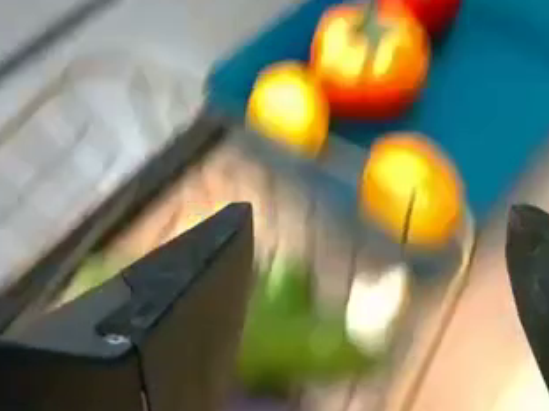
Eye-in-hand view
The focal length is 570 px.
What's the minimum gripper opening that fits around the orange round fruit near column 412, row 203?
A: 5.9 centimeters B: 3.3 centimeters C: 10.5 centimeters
A

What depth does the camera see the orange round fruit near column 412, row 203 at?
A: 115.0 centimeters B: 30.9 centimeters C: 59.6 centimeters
B

